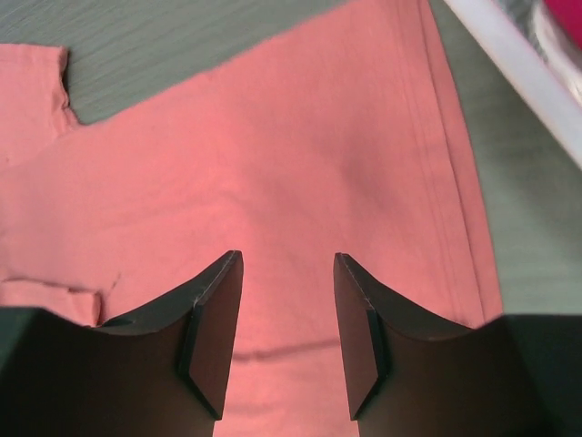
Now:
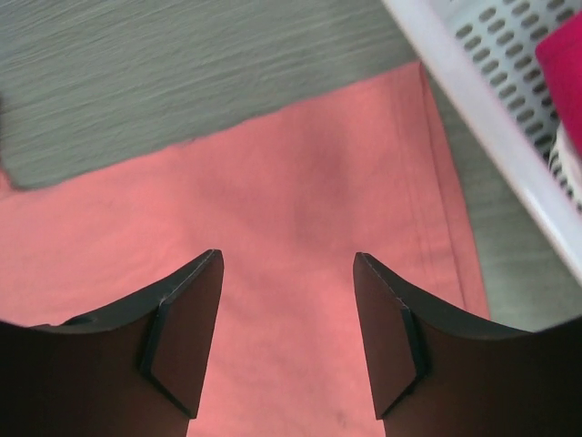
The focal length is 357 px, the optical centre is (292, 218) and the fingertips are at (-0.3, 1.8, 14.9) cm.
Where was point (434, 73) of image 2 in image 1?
out of view
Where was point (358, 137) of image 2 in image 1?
[362, 49]
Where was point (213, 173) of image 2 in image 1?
[241, 94]
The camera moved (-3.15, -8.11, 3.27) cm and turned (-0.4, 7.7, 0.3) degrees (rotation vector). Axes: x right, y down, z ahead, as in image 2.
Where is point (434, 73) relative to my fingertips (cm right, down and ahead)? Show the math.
Match in image 1: out of view, so can't triangulate
Depth by eye ~ 14.6 cm
Right of the camera = (x - centre x) * depth / focal length = (434 - 292) * 14.6 / 357 = 5.8 cm
Down from the camera = (y - centre y) * depth / focal length = (73 - 218) * 14.6 / 357 = -5.9 cm
Offset = (right, down, depth) - fingertips = (5.8, -5.9, 14.6) - (-0.3, 1.8, 14.9) = (6.1, -7.7, -0.3) cm
Between the fingers? no
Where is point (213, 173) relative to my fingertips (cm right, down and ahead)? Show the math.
Match in image 1: (241, 94)
Lens distortion: small
With the camera's turn undone = (241, 94) rotated by (0.4, -7.7, -0.3) degrees = (190, 88)
Parallax in y = 88 - 173 = -85 px
Pixels from centre = 88 - 218 = -130 px
Depth = (focal length * move down - pixels from centre * move ahead) / parallax = (357 * (-8.11) - (-130) * 3.27) / (-85) = (-2895.27 - (-425.1)) / (-85) = -2470.17 / (-85) = 29.1 cm
Right of the camera = (x - centre x) * depth / focal length = (213 - 292) * 29.1 / 357 = -6.4 cm
Down from the camera = (y - centre y) * depth / focal length = (173 - 218) * 29.1 / 357 = -3.7 cm
Offset = (right, down, depth) - fingertips = (-6.4, -3.7, 29.1) - (-0.3, 1.8, 14.9) = (-6.1, -5.5, 14.2) cm
Between the fingers? no
